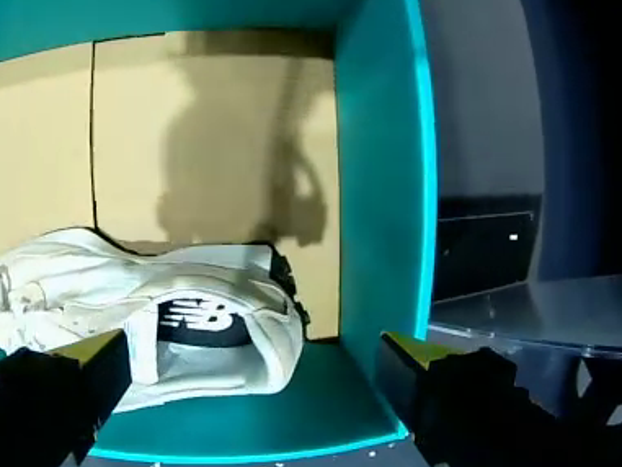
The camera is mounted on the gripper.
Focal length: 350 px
**Question:** When you look at this picture and think about how far things are from the camera, which would you say is nearer, the spot at pixel (508,13) or the cream shoe at (142,320)?
**Answer:** cream shoe at (142,320)

**Question:** How far away from the viewer does the spot at pixel (284,299) sit (cm)?
**Answer:** 22.3

**Question:** the depth at the spot at pixel (183,43) (cm)?
**Answer:** 24.5

**Question:** The spot at pixel (565,200) vs the spot at pixel (204,121): is the first one nearer the camera? Write 1 for yes and 0 for no.
**Answer:** 0

**Question:** From the viewpoint of this shot, is the spot at pixel (69,71) under 9.4 centimeters away? Write 1 for yes and 0 for no.
**Answer:** 0

**Question:** Checking: how far is the spot at pixel (5,330) from my camera right now (cm)?
**Answer:** 16.5

**Question:** How far is the spot at pixel (565,200) from the cream shoe at (142,320) (cm)?
**Answer:** 50.0

